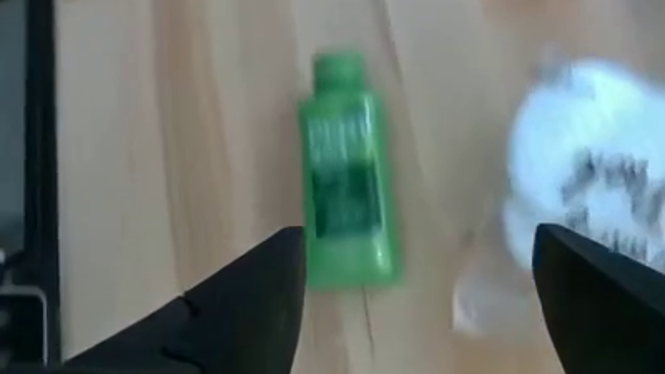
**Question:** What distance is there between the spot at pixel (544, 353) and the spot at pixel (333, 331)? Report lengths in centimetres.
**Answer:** It's about 8.4 centimetres.

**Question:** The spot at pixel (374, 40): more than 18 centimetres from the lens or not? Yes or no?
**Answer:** Yes

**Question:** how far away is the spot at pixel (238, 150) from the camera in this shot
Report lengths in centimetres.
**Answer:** Roughly 25.9 centimetres.

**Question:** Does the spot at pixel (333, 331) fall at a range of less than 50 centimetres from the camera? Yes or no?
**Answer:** Yes

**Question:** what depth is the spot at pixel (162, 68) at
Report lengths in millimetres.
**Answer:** It's 284 millimetres away.

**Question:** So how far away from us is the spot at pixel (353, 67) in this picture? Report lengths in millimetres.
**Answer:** Looks like 223 millimetres.

